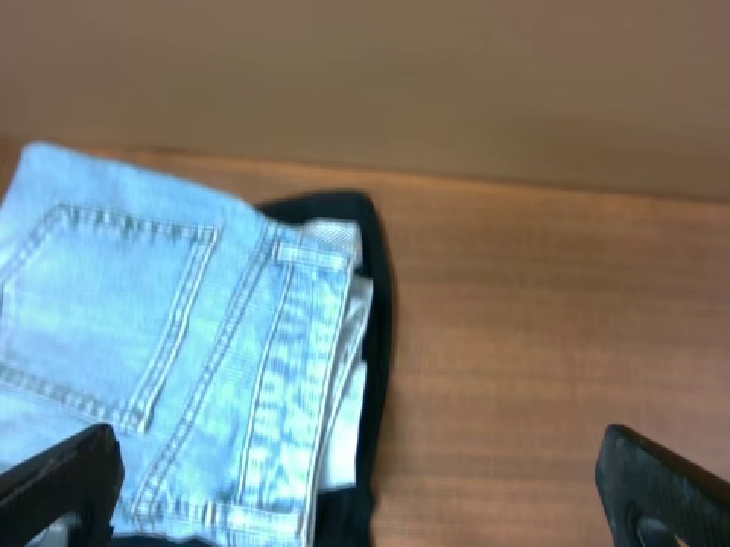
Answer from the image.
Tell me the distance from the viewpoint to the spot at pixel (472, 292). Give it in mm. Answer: about 376 mm
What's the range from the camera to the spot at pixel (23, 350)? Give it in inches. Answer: about 11.2 in
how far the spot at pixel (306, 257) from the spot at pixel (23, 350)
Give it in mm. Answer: about 174 mm
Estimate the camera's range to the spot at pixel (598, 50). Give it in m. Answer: about 0.293 m
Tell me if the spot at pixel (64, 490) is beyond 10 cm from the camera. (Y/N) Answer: N
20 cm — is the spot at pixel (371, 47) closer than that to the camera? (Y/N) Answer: N
